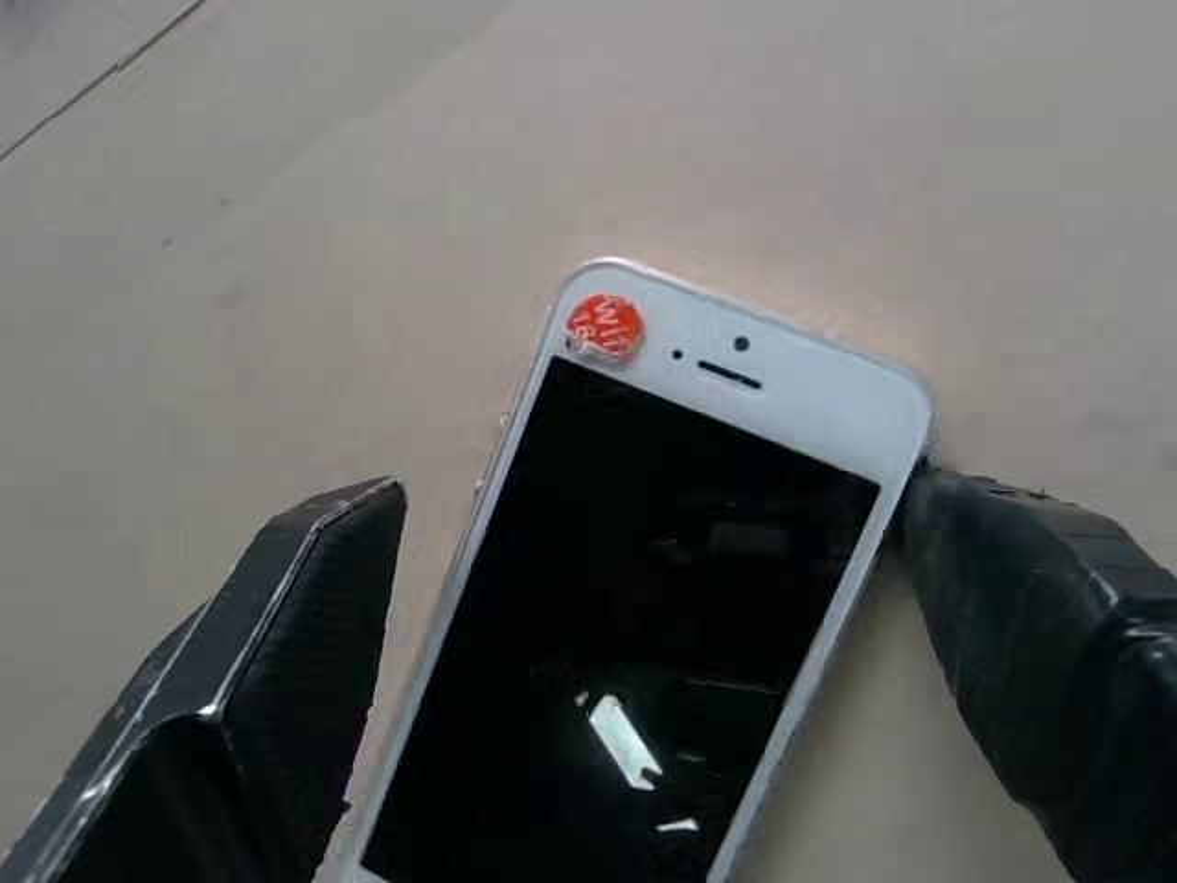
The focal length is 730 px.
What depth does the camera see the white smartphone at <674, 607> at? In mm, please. Around 104 mm.
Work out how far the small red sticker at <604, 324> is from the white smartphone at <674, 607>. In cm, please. Around 4.3 cm.
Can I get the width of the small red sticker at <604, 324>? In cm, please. Around 1.2 cm.
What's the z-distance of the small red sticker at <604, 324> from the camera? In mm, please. Around 110 mm.
